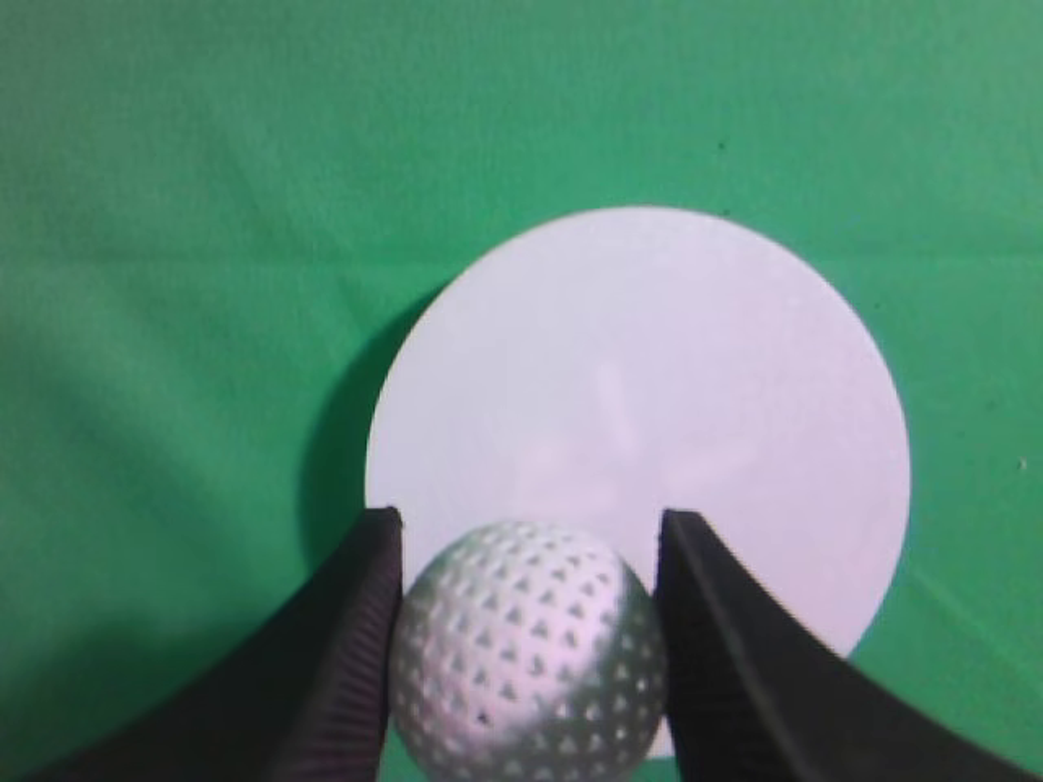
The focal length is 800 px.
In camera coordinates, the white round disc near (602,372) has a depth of 6.9 inches.
